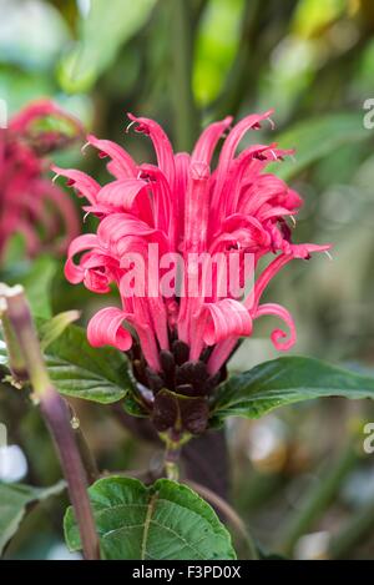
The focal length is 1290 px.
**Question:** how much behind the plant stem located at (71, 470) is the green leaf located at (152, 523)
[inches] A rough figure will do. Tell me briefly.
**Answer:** By about 2 inches.

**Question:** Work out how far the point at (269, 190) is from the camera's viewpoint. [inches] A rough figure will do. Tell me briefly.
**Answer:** 13 inches.

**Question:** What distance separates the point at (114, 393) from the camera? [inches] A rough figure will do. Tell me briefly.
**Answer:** 13 inches, roughly.

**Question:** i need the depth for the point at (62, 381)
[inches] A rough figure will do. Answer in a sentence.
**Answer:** Its depth is about 13 inches.

